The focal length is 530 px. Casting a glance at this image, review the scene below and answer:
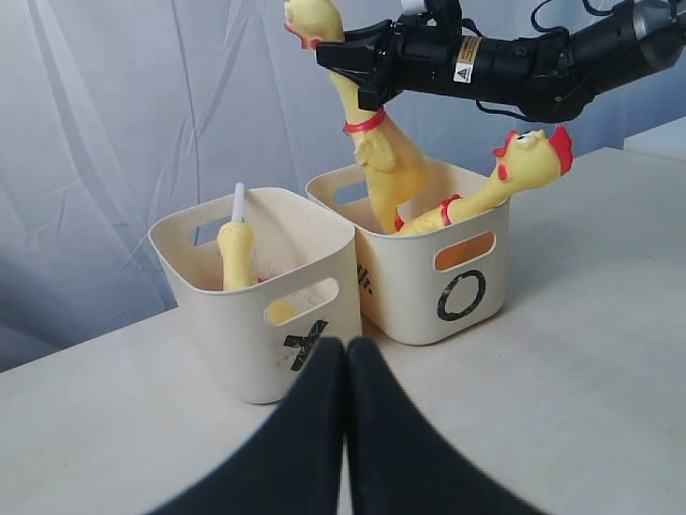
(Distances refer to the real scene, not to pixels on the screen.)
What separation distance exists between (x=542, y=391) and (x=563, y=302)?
0.519 ft

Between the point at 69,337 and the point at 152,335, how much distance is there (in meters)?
0.271

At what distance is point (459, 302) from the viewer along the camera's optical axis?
57.5 cm

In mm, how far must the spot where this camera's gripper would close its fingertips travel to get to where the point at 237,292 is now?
358

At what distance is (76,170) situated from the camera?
0.757m

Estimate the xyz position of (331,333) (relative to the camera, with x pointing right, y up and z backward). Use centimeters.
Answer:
(-1.0, -10.3, -54.2)

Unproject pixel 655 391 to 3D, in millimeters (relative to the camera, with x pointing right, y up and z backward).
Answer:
(288, -145, -490)

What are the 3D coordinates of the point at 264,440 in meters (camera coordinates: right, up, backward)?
(-0.011, -0.029, -0.075)

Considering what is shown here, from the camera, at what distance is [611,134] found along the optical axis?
1.141 m

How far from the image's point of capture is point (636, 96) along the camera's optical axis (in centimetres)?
112.7

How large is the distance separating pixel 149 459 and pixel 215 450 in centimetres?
6.2

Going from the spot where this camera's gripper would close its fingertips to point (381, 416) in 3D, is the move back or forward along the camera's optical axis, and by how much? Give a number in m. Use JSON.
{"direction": "back", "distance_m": 0.037}

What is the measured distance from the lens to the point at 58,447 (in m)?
0.524

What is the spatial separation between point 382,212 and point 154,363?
322 mm

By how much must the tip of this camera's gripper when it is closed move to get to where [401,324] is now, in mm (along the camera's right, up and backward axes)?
(64, -68, -458)

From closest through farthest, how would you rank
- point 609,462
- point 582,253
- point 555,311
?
point 609,462 → point 555,311 → point 582,253

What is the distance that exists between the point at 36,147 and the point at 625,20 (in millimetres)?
711

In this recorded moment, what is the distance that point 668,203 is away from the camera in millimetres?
829

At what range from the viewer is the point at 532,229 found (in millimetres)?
811

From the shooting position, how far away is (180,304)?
0.602 meters

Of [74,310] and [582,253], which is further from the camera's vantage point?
[74,310]

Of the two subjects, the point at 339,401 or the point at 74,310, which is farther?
the point at 74,310

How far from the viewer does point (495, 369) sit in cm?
54.3

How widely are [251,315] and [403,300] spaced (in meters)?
0.167

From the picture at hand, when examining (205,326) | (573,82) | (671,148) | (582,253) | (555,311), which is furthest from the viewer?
(671,148)

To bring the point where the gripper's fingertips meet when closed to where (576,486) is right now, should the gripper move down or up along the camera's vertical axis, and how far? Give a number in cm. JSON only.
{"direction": "down", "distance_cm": 16.5}

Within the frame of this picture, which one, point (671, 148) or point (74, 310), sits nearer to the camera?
point (74, 310)
